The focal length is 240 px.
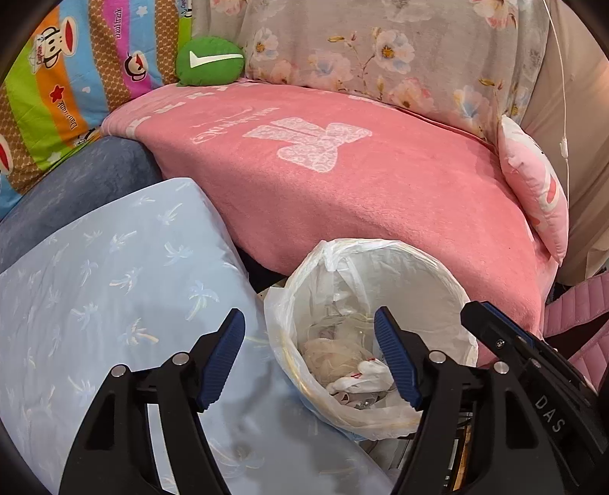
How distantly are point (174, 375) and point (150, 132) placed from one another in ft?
2.318

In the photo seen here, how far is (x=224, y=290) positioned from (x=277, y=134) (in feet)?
1.173

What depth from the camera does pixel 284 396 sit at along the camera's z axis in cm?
19.1

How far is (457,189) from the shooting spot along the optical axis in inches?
15.73

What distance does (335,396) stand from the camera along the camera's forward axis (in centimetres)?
31.3

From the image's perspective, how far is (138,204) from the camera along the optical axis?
1.160ft

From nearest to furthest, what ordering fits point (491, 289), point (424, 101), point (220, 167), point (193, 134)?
point (491, 289) < point (220, 167) < point (193, 134) < point (424, 101)

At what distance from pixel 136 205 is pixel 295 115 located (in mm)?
447

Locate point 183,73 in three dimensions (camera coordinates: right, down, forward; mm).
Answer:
(-598, -852, 806)

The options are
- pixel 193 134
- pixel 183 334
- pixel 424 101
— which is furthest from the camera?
pixel 424 101

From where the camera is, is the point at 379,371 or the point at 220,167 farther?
the point at 220,167

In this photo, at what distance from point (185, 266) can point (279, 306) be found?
145 millimetres

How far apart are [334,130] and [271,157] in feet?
0.691

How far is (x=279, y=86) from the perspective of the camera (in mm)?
826

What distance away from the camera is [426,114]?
2.318 feet

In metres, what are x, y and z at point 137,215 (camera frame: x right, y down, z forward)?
(-0.295, -0.057, 0.336)

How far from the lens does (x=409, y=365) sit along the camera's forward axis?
73 millimetres

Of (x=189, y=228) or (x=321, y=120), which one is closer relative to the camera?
(x=189, y=228)

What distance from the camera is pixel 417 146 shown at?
514 millimetres

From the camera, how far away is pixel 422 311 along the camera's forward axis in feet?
1.093

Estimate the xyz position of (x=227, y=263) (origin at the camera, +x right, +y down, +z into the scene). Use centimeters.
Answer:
(-9.9, 2.0, 29.4)

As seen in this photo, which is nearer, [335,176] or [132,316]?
[132,316]

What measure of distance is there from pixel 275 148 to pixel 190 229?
0.687ft
